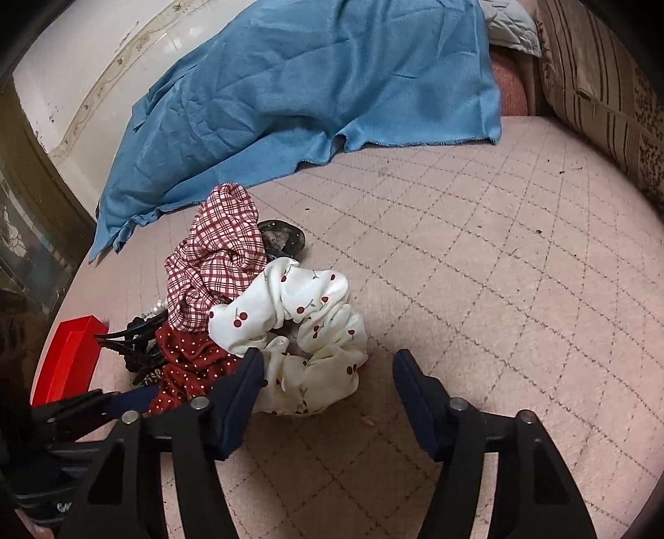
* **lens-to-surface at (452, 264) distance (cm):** 15.2
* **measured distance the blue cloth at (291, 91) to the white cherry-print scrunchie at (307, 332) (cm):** 33.8
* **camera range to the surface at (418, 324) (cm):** 13.8
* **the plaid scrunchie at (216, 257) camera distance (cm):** 12.6
